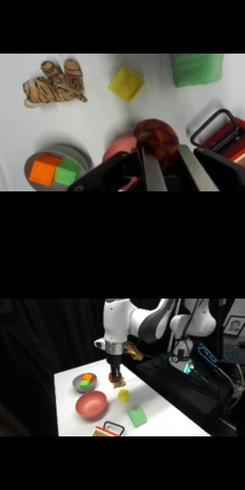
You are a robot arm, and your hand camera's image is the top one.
range the striped tiger toy at <55, 84> to the grey bowl at <55, 168> = 9.0 in
the red ball at <156, 138> compared to the green block at <197, 68>, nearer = the red ball
depth difference (the spot at <22, 111> farther than the striped tiger toy at <55, 84>) = 4.8 in
deeper of the grey bowl at <55, 168> and the yellow block at <127, 83> = the grey bowl
